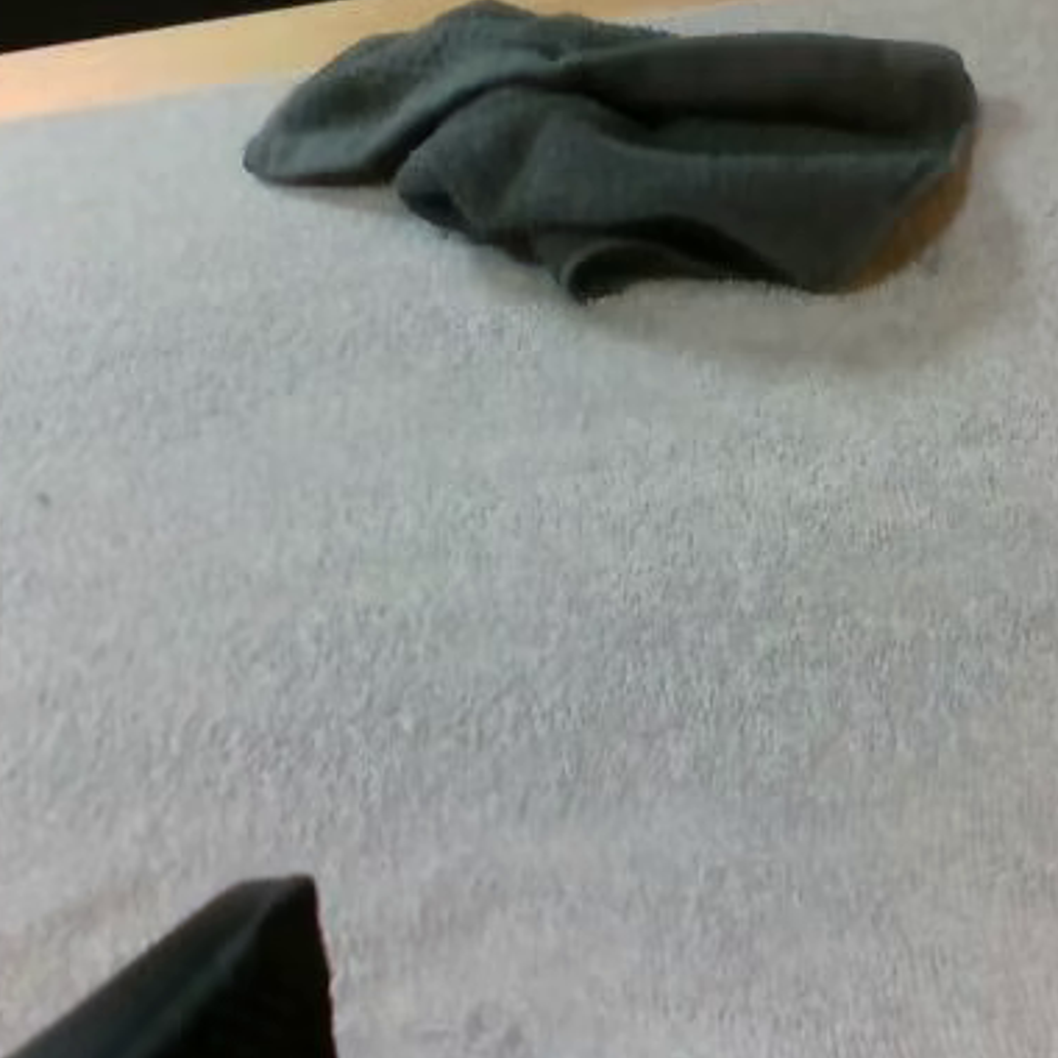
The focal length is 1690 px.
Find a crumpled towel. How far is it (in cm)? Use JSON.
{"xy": [630, 143], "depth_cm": 48.5}
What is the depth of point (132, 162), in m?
0.582
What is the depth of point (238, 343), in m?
0.504
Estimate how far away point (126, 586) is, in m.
0.443
